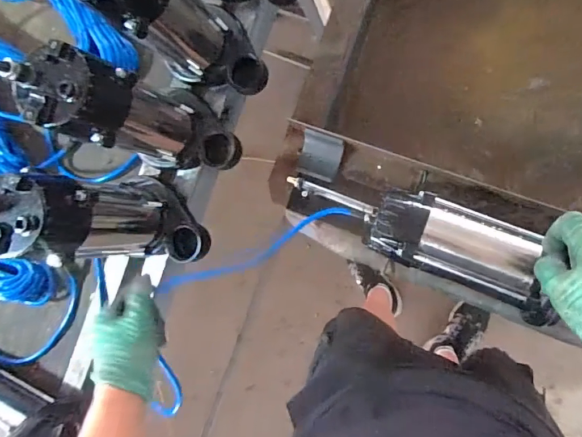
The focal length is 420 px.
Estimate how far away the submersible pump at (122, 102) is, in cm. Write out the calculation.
Edge pixels: (7, 71), (242, 154)
Real size: about 31.2 cm
Size in the image = sqrt((242 - 7)^2 + (154 - 71)^2) = 249 px
Distance from the camera = focal length * real size / size in the image = 420 * 31.2 / 249 = 52.6 cm
